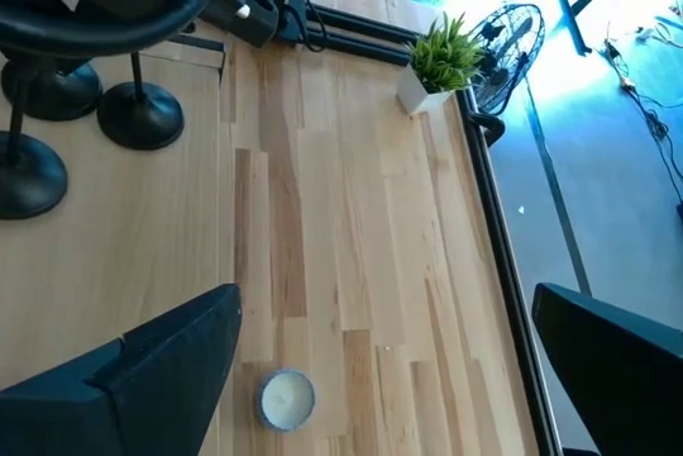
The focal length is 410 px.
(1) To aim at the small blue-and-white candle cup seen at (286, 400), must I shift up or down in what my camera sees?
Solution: down
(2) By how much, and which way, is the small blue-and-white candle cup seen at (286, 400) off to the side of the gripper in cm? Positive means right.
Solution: -8.7
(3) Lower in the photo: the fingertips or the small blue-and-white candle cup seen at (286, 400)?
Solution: the small blue-and-white candle cup seen at (286, 400)
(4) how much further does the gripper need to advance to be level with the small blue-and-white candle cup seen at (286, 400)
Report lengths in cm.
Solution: 24.9
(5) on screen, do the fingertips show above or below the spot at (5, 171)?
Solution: below
